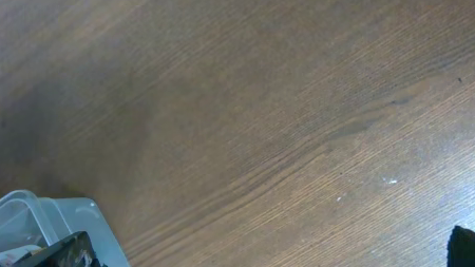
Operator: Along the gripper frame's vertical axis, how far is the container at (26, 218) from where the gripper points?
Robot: down by 14.5 cm
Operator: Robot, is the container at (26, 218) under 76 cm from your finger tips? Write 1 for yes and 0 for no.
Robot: 1
